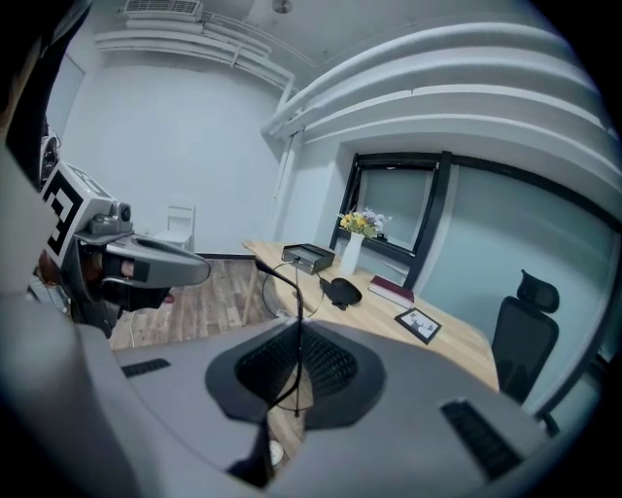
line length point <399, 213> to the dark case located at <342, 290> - 109.1 cm
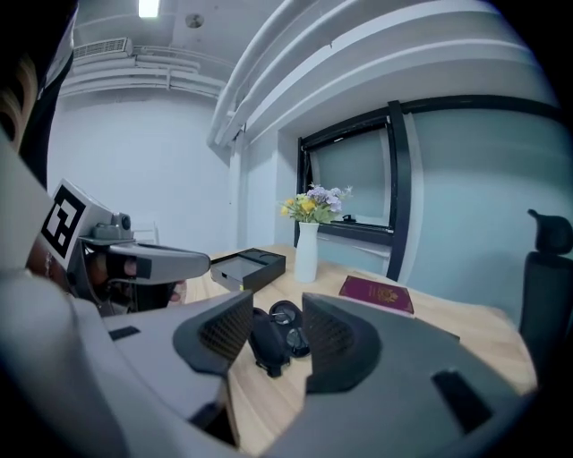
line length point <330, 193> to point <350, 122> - 85.3 cm
